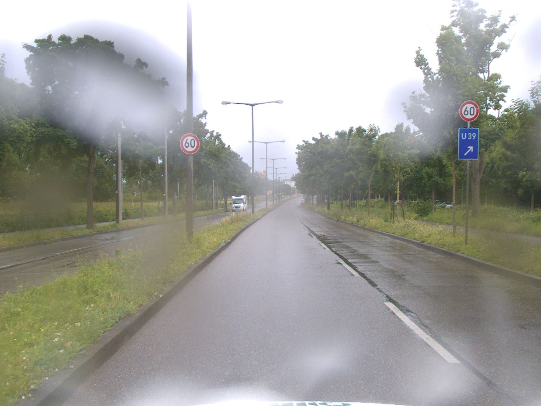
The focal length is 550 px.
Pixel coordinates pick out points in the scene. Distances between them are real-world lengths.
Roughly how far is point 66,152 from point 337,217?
2489 cm

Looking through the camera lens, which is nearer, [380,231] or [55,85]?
[380,231]

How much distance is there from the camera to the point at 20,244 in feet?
72.7

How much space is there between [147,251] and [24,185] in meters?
50.5

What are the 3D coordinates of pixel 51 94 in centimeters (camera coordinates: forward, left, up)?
(2960, 1178, 557)

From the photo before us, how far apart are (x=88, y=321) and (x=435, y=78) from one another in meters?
17.2

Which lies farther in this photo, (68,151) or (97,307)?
(68,151)

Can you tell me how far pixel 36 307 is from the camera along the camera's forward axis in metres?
6.79

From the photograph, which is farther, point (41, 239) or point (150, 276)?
point (41, 239)

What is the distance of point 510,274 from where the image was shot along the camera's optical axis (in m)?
11.5

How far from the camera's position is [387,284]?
1001 cm

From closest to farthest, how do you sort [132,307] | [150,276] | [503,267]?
[132,307] → [150,276] → [503,267]

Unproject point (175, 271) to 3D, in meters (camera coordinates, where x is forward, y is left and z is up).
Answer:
(9.65, 1.67, -1.15)

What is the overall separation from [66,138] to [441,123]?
62.7ft

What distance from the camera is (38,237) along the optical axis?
24015 mm

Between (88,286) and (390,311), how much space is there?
13.8ft

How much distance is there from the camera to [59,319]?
6.08 metres

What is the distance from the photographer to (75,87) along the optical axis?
28605mm

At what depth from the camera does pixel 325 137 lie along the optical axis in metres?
69.7

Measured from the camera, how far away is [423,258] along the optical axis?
1655 centimetres

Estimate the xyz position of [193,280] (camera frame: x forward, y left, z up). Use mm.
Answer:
(10389, 1457, -1409)

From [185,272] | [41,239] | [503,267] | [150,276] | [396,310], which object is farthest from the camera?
[41,239]

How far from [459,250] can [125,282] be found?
10.6m
